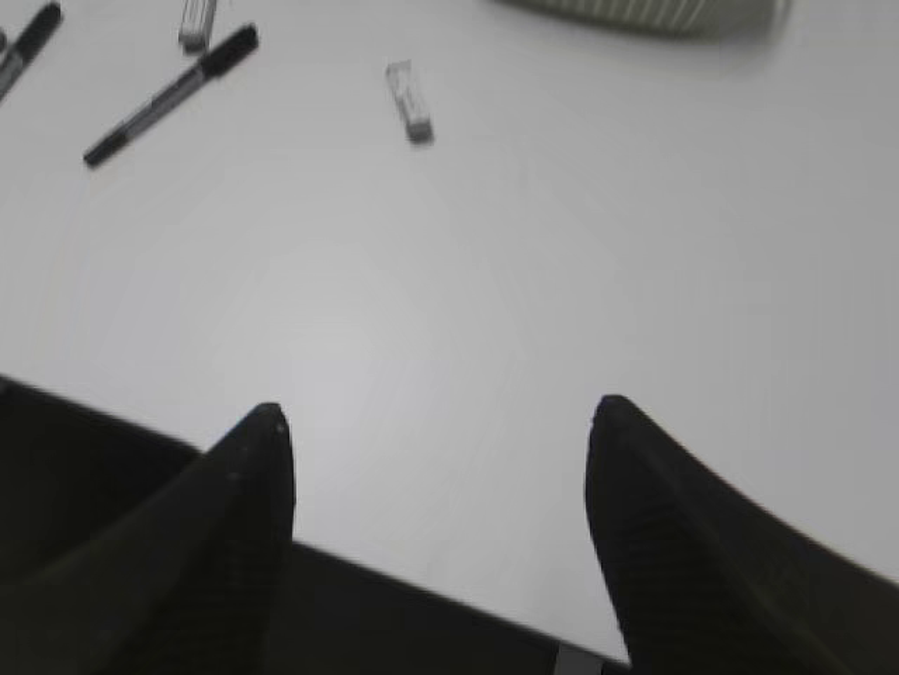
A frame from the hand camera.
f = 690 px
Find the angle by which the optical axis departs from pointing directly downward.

25°.

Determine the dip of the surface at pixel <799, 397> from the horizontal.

0°.

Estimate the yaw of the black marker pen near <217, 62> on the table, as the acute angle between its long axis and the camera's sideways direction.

50°.

